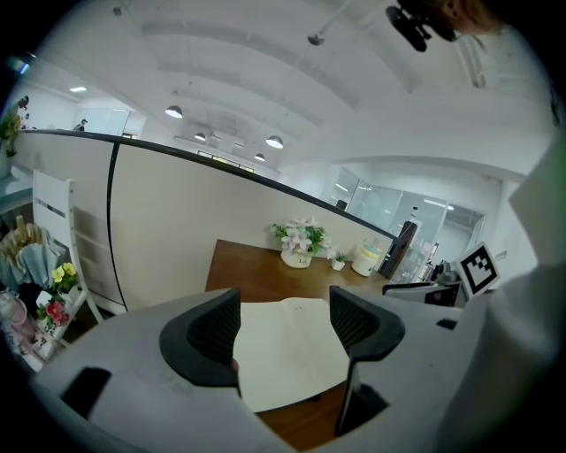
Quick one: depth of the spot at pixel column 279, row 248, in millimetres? 596 mm
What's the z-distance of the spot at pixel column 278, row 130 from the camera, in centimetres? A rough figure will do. 408 cm
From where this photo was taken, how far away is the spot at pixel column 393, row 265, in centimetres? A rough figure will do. 134 cm
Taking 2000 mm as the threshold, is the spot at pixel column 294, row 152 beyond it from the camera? yep
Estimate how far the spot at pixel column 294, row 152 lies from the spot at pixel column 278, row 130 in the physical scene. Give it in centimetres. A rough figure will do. 99 cm
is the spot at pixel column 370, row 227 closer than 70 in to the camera yep
